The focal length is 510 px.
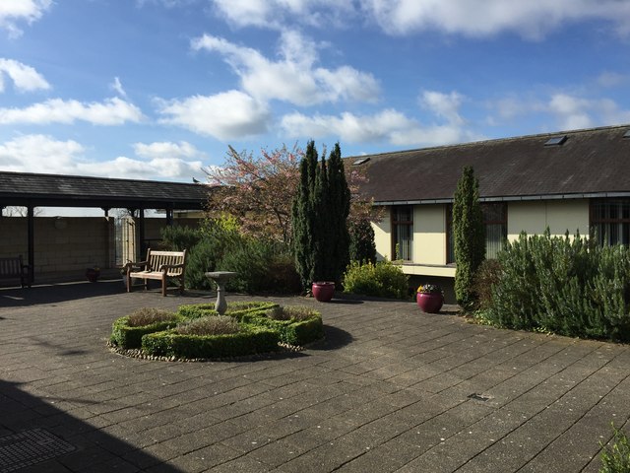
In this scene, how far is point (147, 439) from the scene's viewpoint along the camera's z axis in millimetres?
3971

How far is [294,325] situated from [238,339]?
0.89 meters

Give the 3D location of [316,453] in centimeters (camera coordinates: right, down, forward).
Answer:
(1, 159, 375)

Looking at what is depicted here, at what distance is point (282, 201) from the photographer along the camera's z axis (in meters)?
14.8

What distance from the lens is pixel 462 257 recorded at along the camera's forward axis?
10062mm

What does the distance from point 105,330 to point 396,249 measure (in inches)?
504

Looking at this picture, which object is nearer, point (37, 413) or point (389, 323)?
point (37, 413)

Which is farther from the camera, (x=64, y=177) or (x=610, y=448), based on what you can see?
(x=64, y=177)

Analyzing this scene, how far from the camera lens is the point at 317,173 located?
41.7 feet

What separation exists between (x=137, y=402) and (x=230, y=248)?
9.70 meters

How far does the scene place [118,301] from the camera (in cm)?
1191

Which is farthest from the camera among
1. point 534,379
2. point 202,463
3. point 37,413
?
point 534,379

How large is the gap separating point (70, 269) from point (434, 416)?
16.2 metres

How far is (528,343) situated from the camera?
7445 millimetres

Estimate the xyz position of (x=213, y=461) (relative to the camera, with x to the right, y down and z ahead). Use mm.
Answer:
(-717, 1582, 3609)

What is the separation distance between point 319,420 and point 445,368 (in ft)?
7.47

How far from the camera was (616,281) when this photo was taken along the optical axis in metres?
7.35

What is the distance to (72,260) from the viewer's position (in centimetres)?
1777

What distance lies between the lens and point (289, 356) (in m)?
6.63

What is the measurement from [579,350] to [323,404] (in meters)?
4.18

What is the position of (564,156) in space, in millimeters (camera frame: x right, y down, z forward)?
(8412, -2704, 17297)

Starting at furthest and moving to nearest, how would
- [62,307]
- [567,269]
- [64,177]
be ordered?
[64,177]
[62,307]
[567,269]

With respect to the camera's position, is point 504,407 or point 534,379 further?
point 534,379
